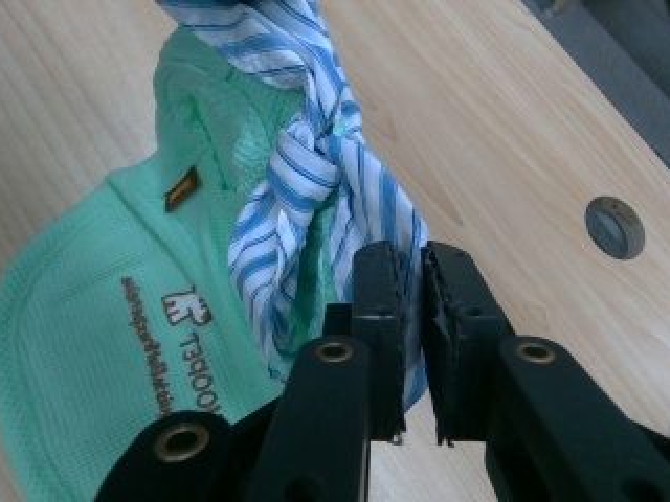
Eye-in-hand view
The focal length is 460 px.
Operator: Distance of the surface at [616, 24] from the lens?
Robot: 121.6 cm.
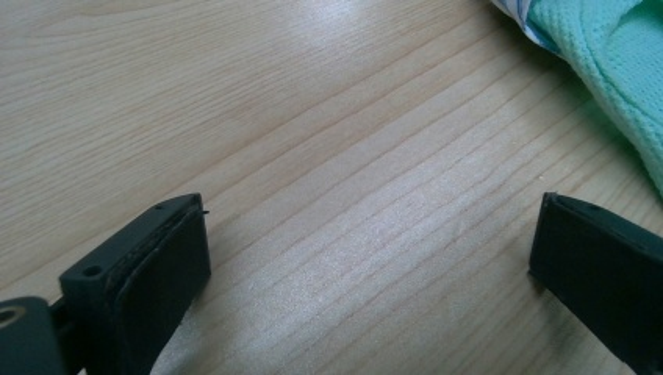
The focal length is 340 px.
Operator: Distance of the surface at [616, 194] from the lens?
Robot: 10.7 cm.
